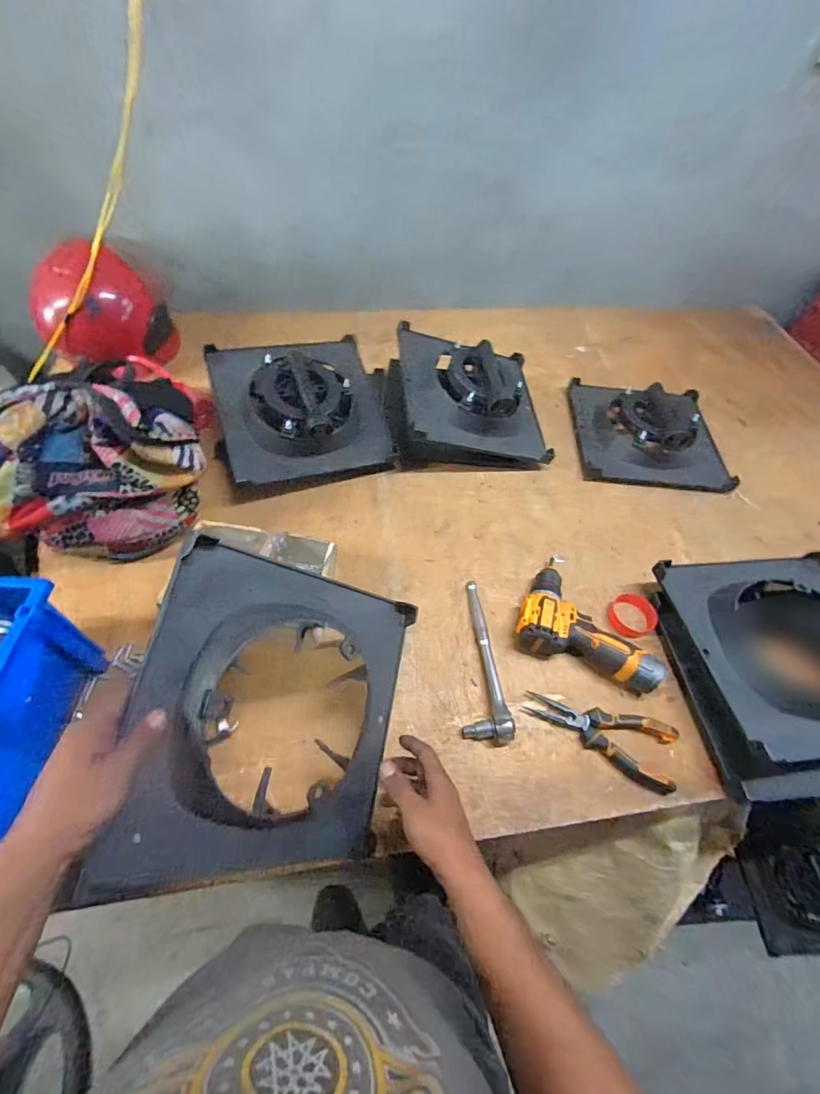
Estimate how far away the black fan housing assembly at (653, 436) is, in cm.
95.0
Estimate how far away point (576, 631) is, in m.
0.677
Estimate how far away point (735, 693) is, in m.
0.610
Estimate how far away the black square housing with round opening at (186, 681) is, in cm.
47.2
